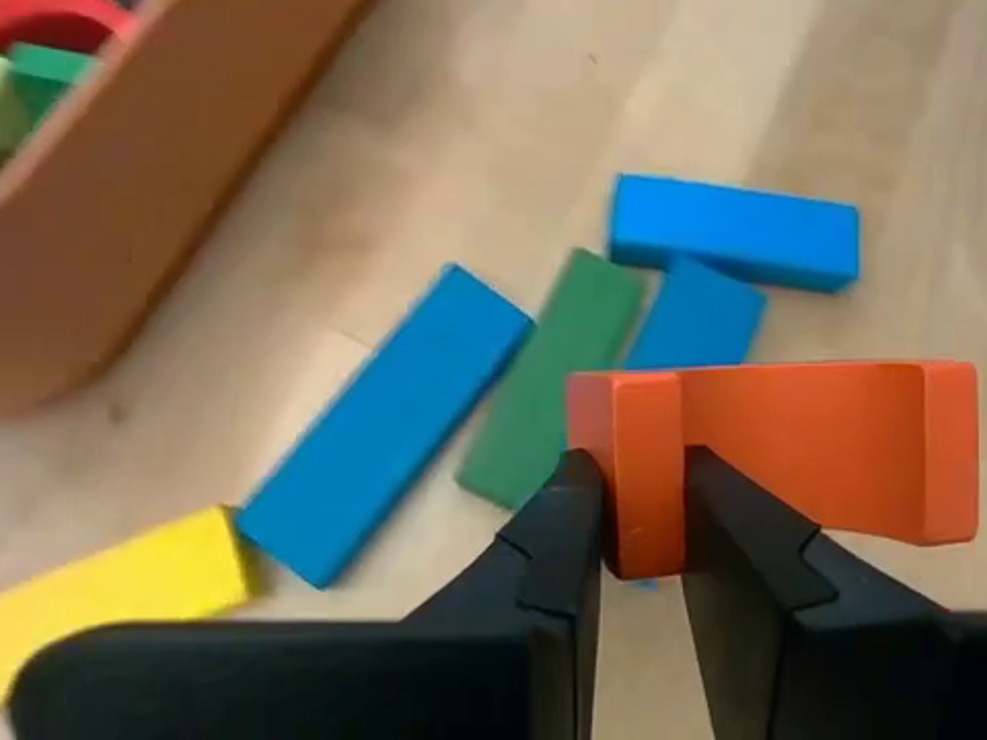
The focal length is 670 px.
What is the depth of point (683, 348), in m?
0.19
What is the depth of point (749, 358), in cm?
20.5
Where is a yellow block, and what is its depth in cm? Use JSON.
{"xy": [169, 576], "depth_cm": 16.3}
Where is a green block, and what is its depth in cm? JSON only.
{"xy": [593, 305], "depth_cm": 19.1}
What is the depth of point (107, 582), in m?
0.16
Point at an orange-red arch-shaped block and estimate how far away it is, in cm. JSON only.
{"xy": [850, 434], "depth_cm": 10.5}
